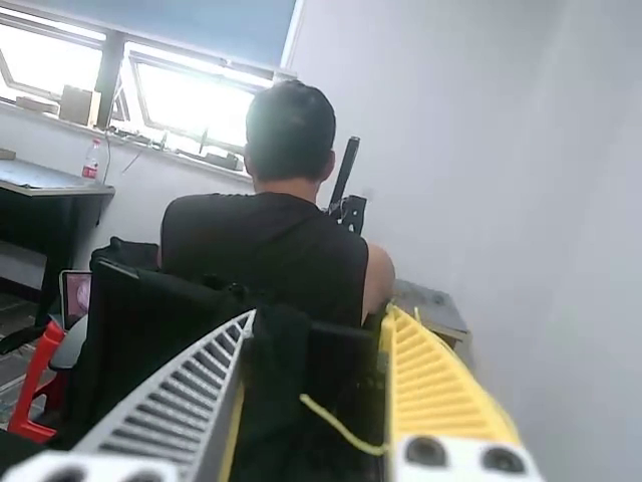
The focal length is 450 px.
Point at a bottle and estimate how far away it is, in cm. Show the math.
Location: (94, 158)
Endpoints: (88, 177), (100, 141)
Apparent span = √((100 - 88)² + (177 - 141)²) = 38 px
Real span ≈ 22.2 cm
Distance = focal length · real span / apparent span = 450 · 22.2 / 38 = 262.9 cm
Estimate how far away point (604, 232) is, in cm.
143.1
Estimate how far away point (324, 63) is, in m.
2.349
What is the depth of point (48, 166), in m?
2.670
